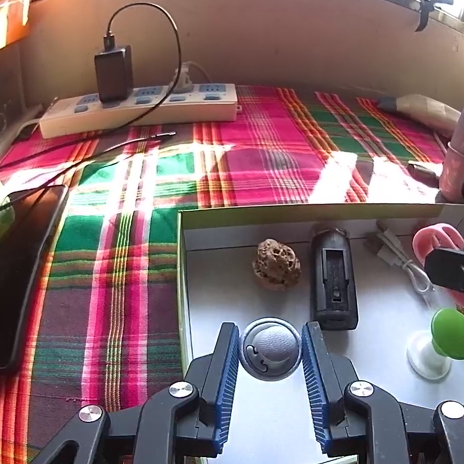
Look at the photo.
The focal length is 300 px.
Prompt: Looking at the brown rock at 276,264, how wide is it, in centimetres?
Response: 2.8 centimetres

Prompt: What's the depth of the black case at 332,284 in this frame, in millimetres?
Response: 168 millimetres

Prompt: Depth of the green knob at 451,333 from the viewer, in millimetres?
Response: 142 millimetres

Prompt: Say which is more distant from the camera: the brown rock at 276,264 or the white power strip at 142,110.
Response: the white power strip

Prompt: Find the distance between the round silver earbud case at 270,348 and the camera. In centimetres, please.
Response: 9.8 centimetres

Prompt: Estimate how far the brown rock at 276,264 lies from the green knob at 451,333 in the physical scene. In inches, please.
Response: 4.2 inches

